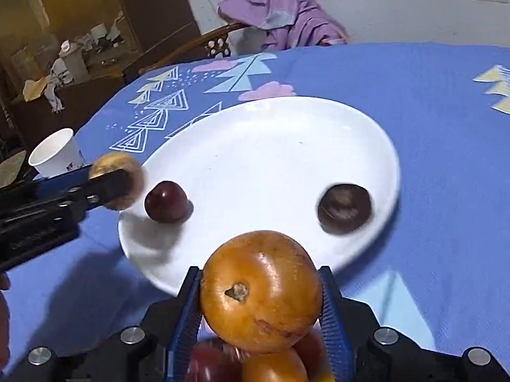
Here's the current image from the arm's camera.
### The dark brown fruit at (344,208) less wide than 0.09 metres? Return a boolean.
true

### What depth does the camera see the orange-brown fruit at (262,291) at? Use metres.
0.101 metres

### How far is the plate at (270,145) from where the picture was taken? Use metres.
0.351 metres

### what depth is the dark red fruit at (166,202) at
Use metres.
0.277 metres

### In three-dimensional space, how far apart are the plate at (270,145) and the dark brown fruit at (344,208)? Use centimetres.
14.4 centimetres

